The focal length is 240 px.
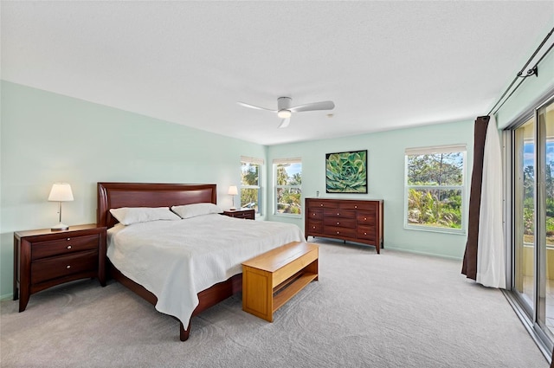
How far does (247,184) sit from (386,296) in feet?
13.8

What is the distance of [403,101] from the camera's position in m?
3.28

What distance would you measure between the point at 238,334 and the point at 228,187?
12.5 feet

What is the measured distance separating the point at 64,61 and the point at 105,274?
2468 millimetres

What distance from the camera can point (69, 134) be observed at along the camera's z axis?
3.24m

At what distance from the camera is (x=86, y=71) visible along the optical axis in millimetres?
2490

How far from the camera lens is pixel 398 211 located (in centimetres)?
491

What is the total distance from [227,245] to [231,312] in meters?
0.68

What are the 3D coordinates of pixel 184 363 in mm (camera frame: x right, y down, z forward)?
(-684, 1330, 1789)

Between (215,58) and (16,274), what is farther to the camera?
(16,274)

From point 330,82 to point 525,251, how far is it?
290 cm

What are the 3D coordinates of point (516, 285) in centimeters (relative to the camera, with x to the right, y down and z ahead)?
(289, 122, 291)

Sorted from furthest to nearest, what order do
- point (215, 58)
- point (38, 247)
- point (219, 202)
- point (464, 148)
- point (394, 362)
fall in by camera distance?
point (219, 202) > point (464, 148) > point (38, 247) > point (215, 58) > point (394, 362)

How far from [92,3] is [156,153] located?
290 cm

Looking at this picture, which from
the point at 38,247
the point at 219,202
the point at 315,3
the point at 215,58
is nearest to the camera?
the point at 315,3

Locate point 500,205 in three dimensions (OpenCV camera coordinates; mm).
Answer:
(2775, 268, 2988)

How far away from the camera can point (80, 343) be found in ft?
6.58

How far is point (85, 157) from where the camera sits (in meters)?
3.38

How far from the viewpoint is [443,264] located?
13.0 ft

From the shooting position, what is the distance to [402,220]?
16.0 ft

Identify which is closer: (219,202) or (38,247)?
(38,247)

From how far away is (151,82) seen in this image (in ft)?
9.00

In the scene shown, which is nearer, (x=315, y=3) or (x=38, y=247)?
(x=315, y=3)
